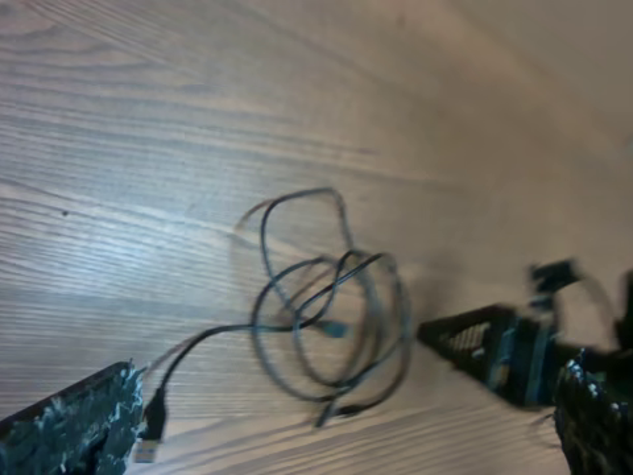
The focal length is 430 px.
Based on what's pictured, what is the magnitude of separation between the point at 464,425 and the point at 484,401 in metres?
0.047

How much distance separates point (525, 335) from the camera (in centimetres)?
32.5

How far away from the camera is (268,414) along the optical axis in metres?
0.394

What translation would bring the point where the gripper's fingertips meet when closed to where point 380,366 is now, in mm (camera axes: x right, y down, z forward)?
(63, 107, 370)

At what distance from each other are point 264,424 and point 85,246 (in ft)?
0.697

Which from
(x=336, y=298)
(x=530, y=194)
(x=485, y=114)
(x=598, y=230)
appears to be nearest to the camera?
(x=336, y=298)

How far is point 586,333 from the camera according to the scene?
2.347 ft

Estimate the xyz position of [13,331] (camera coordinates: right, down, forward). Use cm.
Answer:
(-20.1, 6.3, 30.3)

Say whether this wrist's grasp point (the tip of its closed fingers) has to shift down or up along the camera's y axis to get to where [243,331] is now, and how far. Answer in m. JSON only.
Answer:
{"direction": "down", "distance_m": 0.050}

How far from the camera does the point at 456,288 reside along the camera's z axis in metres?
0.540

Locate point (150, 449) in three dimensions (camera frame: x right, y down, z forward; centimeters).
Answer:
(-12.7, 16.4, 34.1)

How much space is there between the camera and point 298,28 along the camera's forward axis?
1.446 feet

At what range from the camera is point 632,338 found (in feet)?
0.974

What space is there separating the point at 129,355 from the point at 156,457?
0.272ft

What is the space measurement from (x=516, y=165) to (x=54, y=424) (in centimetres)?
67.4

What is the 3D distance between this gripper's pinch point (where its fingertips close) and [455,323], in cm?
28.5

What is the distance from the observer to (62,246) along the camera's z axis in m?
0.321

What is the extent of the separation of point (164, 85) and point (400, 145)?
26.5 centimetres

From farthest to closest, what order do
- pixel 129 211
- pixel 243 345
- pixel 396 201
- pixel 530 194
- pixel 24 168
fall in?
pixel 530 194
pixel 396 201
pixel 243 345
pixel 129 211
pixel 24 168

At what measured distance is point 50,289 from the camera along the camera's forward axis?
0.316 m

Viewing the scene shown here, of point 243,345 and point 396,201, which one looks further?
point 396,201

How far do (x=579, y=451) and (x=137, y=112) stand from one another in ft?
1.195

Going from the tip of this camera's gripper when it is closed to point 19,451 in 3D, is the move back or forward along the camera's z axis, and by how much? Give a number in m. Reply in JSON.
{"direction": "back", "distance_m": 0.029}

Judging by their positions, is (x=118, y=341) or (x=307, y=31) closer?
(x=118, y=341)

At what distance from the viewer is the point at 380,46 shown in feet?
1.635

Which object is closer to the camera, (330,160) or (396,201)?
(330,160)

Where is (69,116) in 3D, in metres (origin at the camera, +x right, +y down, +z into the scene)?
(-0.180, -0.088, 0.329)
